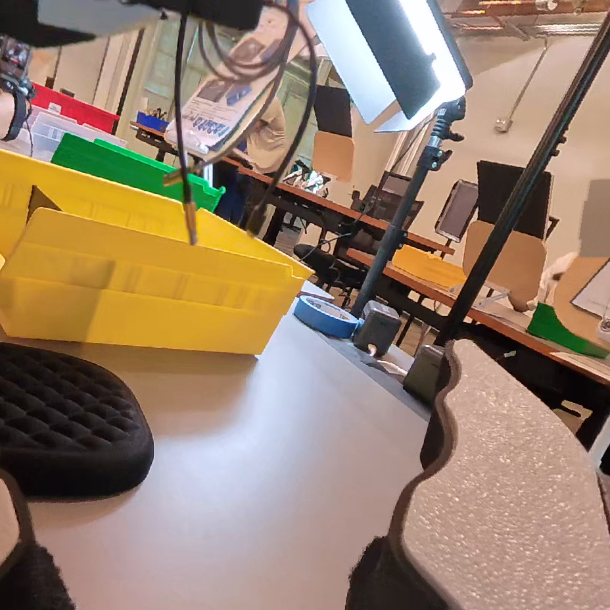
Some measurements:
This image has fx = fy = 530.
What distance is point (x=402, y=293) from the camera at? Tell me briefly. The camera is separated from point (x=402, y=293) by 2.454 m.
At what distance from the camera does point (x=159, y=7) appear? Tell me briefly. In this image, the depth of point (x=159, y=7) is roughly 0.370 m.
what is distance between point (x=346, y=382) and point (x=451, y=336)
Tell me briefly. The direct distance between point (x=346, y=382) and point (x=451, y=336) works out to 1.257 m.
